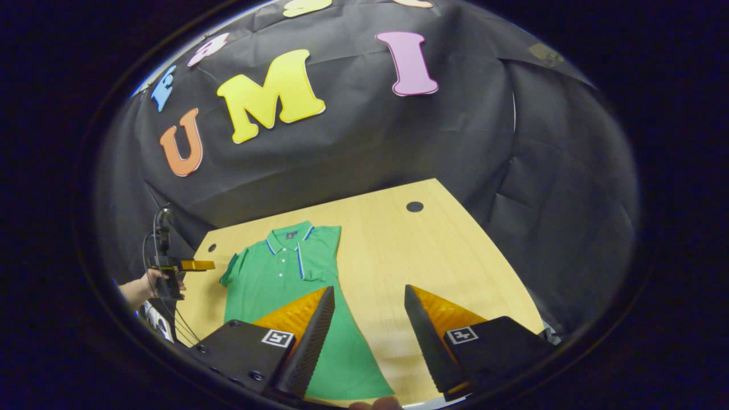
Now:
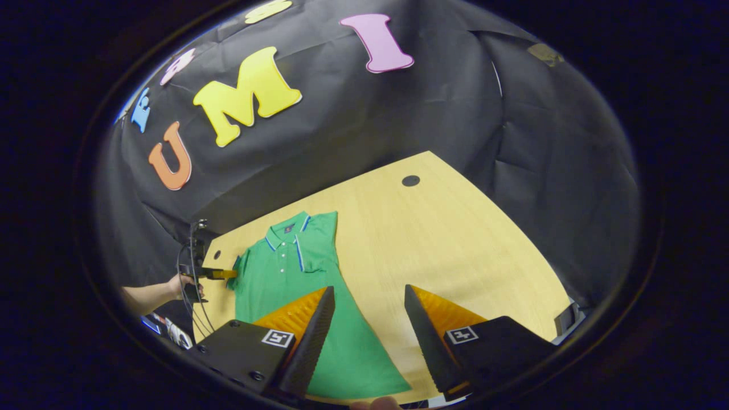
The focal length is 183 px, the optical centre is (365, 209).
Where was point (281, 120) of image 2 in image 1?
[300, 128]
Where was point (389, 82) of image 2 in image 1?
[411, 106]
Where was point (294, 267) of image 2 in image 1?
[293, 273]
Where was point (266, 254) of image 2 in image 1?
[265, 257]
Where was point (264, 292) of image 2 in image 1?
[260, 294]
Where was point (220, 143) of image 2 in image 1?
[236, 140]
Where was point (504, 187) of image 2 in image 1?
[500, 221]
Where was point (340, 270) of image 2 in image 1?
[339, 282]
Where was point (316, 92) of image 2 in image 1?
[340, 106]
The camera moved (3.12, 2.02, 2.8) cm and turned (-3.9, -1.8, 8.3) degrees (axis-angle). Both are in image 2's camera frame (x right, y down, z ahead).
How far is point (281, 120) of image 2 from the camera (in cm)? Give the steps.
In image 1: (300, 128)
Lens distortion: too large to triangulate
Depth by eye: about 44.8 cm
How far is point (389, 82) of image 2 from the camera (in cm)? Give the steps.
In image 1: (411, 106)
Lens distortion: too large to triangulate
Depth by eye: about 40.7 cm
